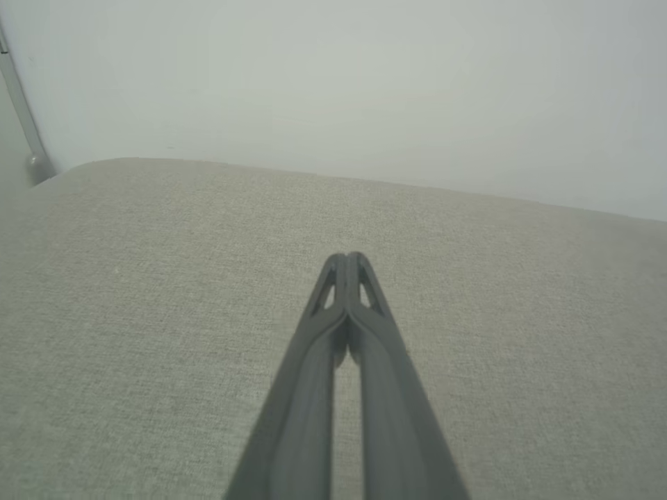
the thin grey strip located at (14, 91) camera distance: 64.1 centimeters.
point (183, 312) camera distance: 24.9 centimeters.
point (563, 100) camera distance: 55.1 centimeters.
